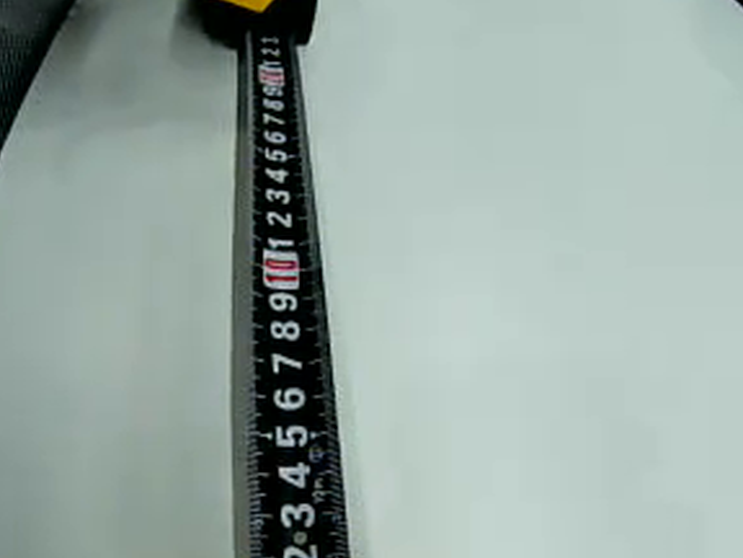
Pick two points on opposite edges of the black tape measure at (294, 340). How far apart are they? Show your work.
Real size ≈ 2.5 cm
Opposite edges: (237, 346), (327, 337)
Apparent size = √((327 − 237)² + (346 − 337)²) = 90 px
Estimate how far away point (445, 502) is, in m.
0.141
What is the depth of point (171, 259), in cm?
17.5
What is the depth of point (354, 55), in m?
0.226
